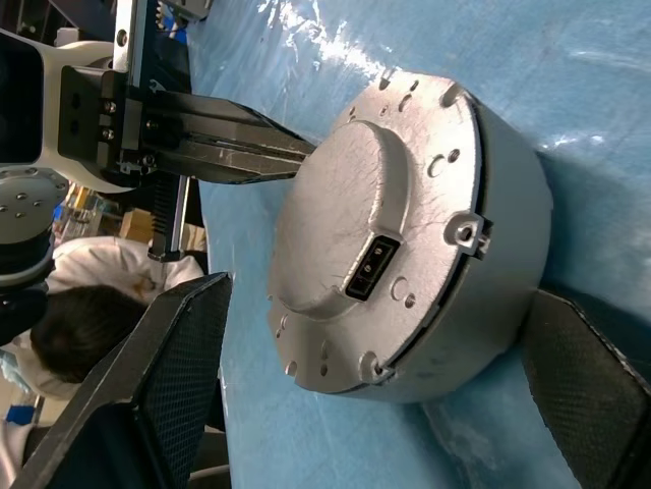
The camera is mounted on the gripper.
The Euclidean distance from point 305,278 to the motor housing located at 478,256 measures 0.045 m.
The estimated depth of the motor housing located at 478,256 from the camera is 0.078 m.
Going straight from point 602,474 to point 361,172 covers 0.072 m.
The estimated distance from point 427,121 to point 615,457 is 0.072 m.
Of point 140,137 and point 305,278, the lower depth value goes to point 305,278.
